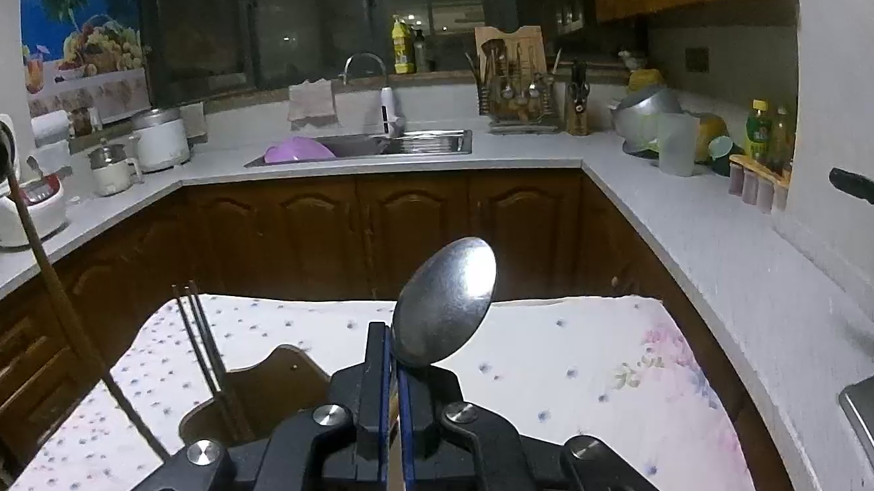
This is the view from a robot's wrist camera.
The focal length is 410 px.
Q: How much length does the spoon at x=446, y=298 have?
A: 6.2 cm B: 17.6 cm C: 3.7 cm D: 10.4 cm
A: C
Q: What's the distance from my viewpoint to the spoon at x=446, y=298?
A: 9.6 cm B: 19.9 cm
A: A
